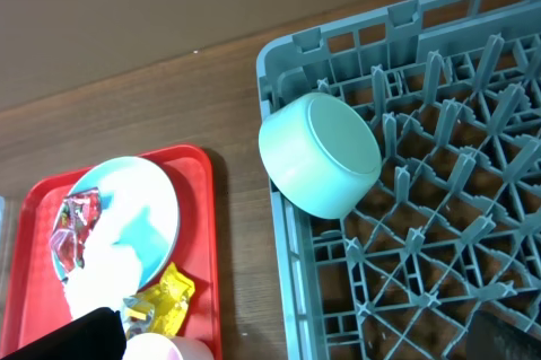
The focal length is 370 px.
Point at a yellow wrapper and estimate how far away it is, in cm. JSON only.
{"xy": [167, 295], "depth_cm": 41.2}
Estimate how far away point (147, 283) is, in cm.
42.9
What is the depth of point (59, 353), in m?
0.071
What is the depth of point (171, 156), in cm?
47.8
